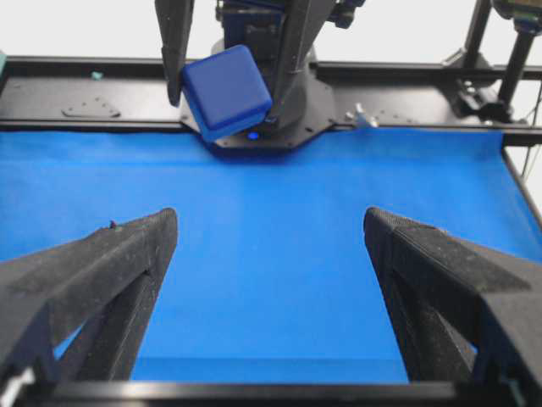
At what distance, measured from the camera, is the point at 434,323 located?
0.131 meters

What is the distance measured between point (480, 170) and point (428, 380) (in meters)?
0.579

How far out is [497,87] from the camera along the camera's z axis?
795 mm

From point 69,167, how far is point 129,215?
0.117 m

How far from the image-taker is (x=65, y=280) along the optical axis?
0.100 meters

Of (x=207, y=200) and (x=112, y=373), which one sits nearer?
(x=112, y=373)

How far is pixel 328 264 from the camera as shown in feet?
1.758

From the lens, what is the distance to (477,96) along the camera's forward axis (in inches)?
29.96

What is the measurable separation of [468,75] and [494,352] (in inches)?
31.21

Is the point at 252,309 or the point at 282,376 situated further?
the point at 252,309

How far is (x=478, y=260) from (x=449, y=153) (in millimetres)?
588

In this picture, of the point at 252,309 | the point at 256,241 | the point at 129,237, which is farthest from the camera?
the point at 256,241

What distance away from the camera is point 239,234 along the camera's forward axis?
56.4 centimetres

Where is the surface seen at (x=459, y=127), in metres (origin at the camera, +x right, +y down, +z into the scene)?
(0.252, -0.092, 0.687)

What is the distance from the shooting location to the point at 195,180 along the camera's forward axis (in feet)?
2.045

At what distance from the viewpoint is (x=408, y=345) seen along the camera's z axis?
5.09 inches

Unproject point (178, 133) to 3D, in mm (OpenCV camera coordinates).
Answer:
(-105, -83, 677)

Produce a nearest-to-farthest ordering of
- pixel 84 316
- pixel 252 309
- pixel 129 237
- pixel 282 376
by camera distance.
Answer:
pixel 84 316
pixel 129 237
pixel 282 376
pixel 252 309

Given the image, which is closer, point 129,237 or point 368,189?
point 129,237

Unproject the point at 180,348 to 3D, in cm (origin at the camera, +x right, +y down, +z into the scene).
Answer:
(-7.0, 12.8, 46.4)

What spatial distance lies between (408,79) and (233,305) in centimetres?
48.2

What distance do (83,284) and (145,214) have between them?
0.488 meters

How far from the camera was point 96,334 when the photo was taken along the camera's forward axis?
0.431 feet
